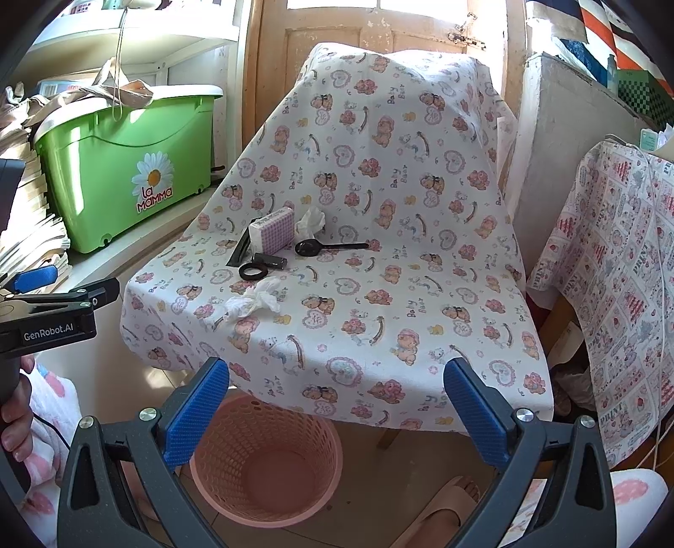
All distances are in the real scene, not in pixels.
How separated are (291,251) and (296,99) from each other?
250 mm

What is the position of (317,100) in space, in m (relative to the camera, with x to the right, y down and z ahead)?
(-0.030, -0.286, 0.329)

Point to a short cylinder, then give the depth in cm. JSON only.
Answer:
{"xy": [253, 272], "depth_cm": 33.3}

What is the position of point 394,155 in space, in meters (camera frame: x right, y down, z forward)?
(0.086, -0.191, 0.345)

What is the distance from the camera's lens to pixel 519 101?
373mm

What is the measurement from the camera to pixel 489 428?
0.210 ft

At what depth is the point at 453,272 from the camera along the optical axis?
1.212 feet

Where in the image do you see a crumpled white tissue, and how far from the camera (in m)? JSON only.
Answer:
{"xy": [252, 302], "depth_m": 0.271}

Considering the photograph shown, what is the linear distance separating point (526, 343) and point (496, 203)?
206 millimetres

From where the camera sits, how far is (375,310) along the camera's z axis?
28.8cm

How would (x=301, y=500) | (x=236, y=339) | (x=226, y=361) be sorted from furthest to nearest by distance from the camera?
1. (x=301, y=500)
2. (x=226, y=361)
3. (x=236, y=339)

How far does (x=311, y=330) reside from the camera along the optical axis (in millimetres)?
258

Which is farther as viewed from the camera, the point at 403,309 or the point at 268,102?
the point at 268,102

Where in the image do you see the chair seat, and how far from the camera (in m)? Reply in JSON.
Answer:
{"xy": [379, 321], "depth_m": 0.274}

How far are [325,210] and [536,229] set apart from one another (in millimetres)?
457

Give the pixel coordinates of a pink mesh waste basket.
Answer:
(266, 460)

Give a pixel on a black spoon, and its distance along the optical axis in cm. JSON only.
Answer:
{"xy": [329, 247], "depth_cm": 39.1}

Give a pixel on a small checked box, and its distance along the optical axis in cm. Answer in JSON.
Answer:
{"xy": [272, 231], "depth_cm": 34.8}

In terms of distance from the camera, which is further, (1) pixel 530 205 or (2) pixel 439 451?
(2) pixel 439 451

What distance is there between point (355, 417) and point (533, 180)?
0.546 m

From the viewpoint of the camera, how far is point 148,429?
0.177 ft

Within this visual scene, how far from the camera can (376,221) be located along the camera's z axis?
404 mm

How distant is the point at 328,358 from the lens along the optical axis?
9.07 inches
